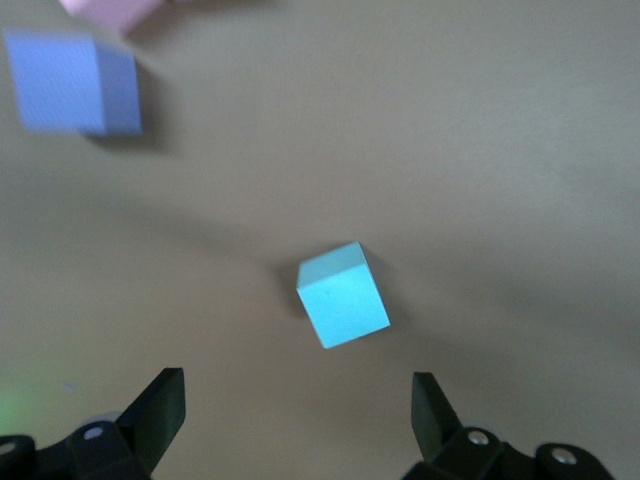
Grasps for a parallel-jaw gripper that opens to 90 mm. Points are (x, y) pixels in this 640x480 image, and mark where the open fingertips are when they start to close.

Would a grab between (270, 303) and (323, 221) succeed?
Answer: No

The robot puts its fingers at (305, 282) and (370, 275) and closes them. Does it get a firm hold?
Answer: No

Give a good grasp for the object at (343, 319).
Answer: [[300, 307], [386, 275]]

